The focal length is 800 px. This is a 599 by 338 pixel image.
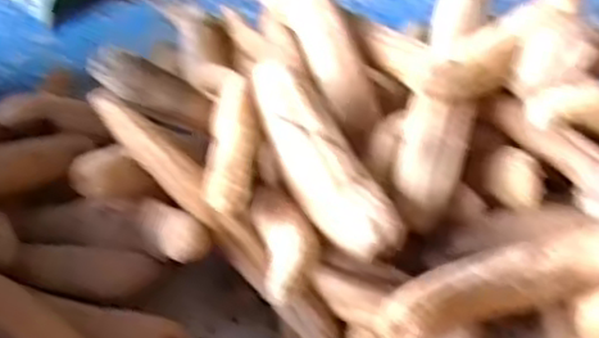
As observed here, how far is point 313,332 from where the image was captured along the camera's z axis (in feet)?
3.368

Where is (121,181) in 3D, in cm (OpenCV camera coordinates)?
(-24.9, 1.8, 109.5)

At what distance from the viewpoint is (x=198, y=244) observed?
100.4cm

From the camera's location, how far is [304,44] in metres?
1.370

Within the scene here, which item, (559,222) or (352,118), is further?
(352,118)

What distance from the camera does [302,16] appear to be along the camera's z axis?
1.386 metres

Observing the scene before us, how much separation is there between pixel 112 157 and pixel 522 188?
58.8 centimetres

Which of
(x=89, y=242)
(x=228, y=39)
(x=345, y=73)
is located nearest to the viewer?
(x=89, y=242)

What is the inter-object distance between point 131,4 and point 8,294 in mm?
1139

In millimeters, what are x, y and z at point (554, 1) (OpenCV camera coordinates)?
(388, -255, 1242)

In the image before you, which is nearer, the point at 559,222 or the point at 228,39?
the point at 559,222

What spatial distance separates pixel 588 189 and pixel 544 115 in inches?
5.74

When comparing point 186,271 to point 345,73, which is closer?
point 186,271

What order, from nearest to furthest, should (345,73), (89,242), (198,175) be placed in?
(198,175) → (89,242) → (345,73)

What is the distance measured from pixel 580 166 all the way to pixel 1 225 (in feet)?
2.758

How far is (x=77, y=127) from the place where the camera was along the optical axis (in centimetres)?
135.8

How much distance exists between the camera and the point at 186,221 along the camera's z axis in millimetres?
1007

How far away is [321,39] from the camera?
135.8cm

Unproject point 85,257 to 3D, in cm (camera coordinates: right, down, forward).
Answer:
(-31.6, 13.0, 115.3)

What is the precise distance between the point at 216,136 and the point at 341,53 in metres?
0.319

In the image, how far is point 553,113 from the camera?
1.095 m

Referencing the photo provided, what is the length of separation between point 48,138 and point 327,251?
56.9 cm

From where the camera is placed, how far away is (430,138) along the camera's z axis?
1.127 meters
